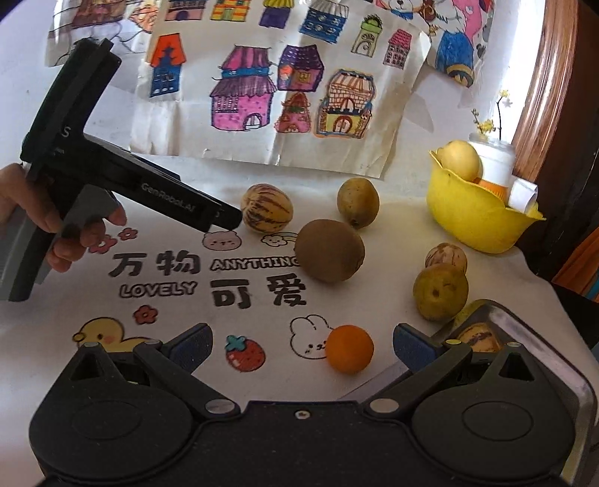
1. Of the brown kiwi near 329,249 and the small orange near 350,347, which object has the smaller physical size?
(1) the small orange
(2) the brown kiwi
(1) the small orange
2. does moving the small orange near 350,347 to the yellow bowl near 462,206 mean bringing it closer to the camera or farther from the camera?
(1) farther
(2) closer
(1) farther
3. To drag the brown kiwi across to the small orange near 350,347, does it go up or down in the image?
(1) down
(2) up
(1) down
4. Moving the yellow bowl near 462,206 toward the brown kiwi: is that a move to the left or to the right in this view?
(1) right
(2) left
(2) left
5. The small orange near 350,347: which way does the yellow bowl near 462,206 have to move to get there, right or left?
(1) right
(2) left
(2) left
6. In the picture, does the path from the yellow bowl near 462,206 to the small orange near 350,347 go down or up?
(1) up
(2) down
(2) down
